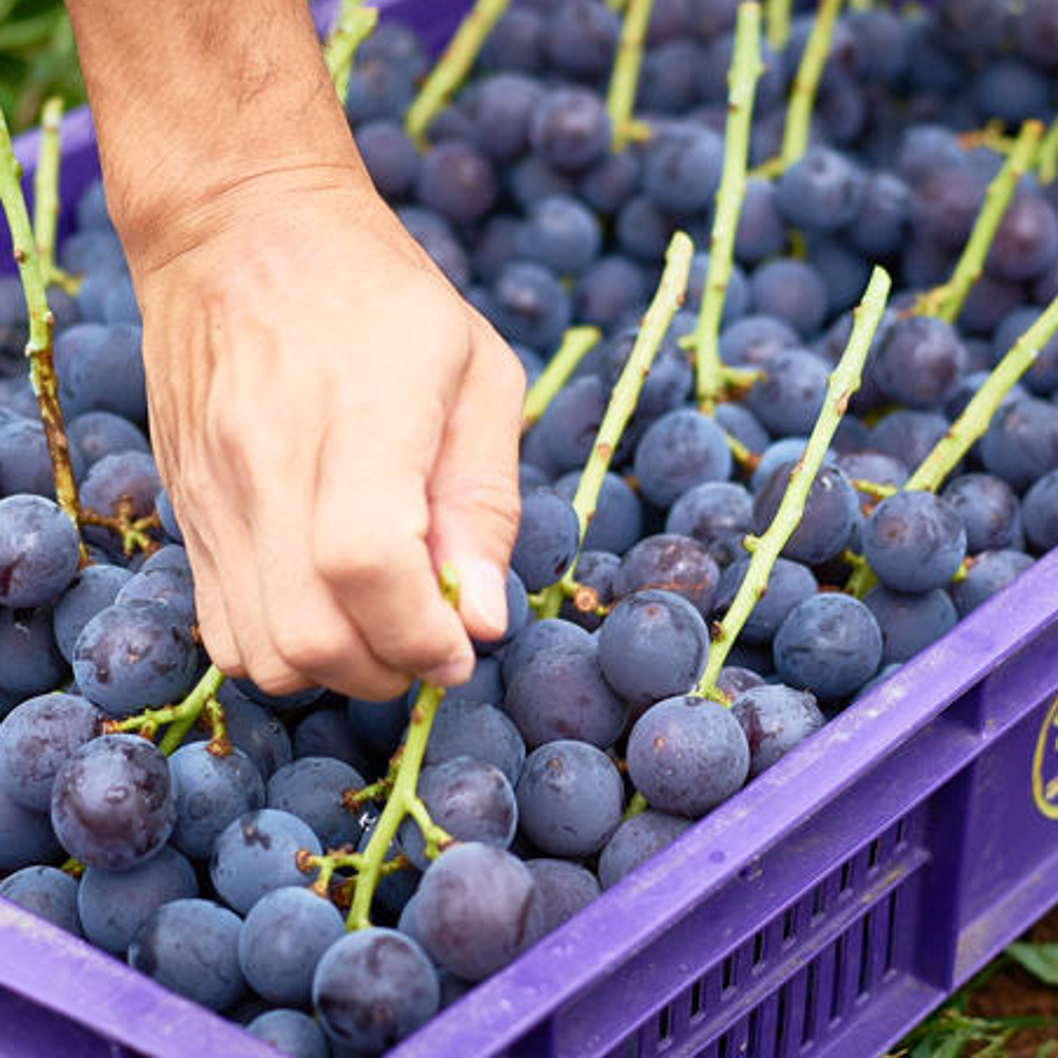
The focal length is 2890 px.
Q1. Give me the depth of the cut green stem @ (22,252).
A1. About 20.7 inches.

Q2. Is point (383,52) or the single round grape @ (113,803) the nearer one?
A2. The single round grape @ (113,803).

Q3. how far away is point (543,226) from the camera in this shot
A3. About 26.5 inches.

